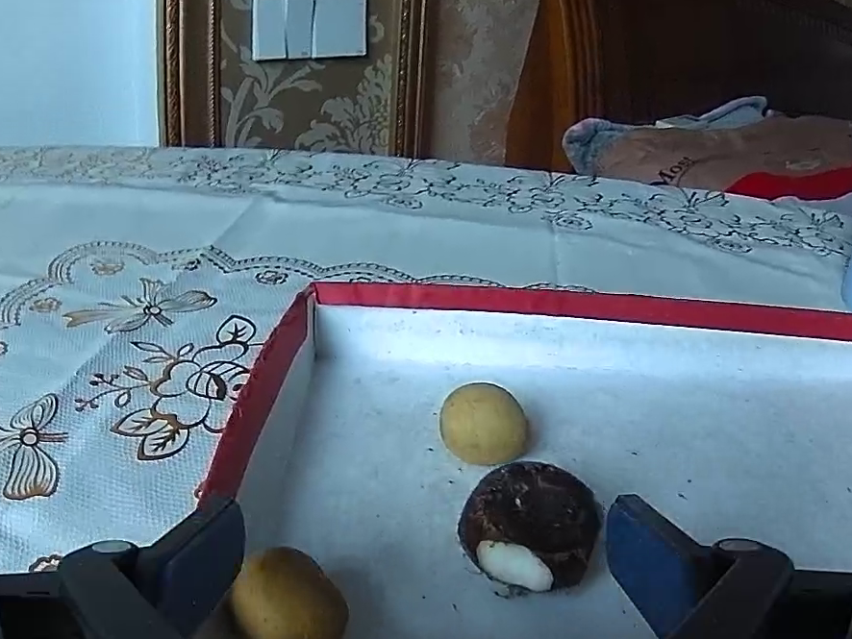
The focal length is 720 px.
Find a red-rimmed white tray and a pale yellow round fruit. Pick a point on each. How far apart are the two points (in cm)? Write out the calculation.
Red-rimmed white tray: at (746, 417), depth ≈ 28.5 cm
Pale yellow round fruit: at (484, 426), depth ≈ 23.8 cm
Offset across the image ≈ 11.7 cm
Depth offset = 28.5 - 23.8 = 4.7 cm
Total distance = √(offset across the image² + depth offset²) = √(11.7² + 4.7²) = 12.6 cm
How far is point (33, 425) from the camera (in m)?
0.25
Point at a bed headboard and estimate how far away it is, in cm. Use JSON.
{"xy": [650, 27], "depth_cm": 124.8}
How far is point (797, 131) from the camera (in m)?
1.38
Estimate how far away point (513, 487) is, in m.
0.21
